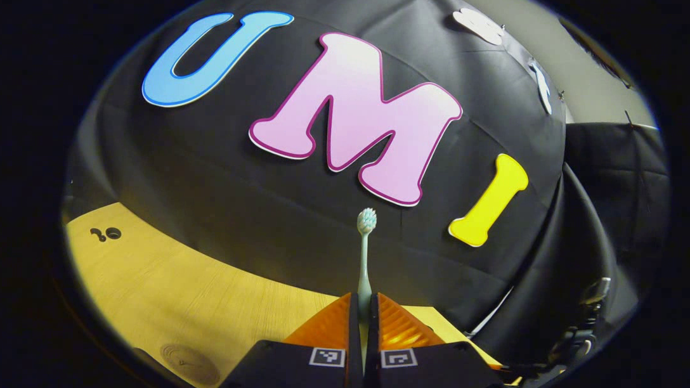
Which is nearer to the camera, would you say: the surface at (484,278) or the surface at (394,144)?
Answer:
The surface at (394,144)
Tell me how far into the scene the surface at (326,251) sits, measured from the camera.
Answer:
42.3 centimeters
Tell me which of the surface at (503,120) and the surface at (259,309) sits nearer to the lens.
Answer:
The surface at (259,309)
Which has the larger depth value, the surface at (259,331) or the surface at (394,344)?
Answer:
The surface at (259,331)
